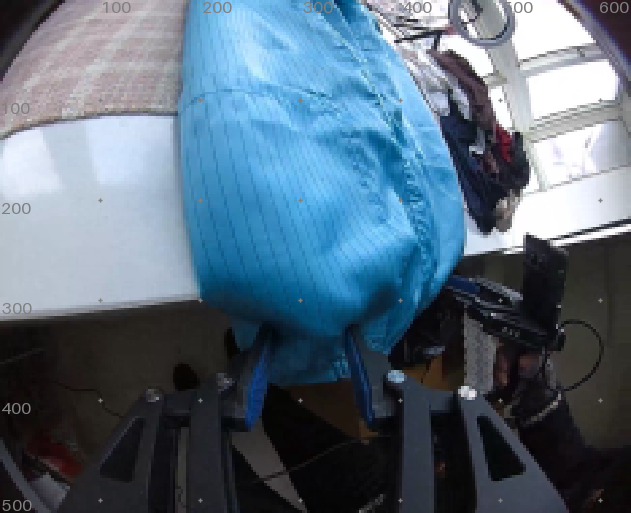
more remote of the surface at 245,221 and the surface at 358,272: The surface at 358,272.
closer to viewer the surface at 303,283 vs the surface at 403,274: The surface at 303,283.
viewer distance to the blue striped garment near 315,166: 8.3 centimeters.
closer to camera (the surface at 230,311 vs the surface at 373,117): The surface at 230,311.
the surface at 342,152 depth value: 9.7 centimeters.
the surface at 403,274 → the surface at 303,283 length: 5.4 centimeters.
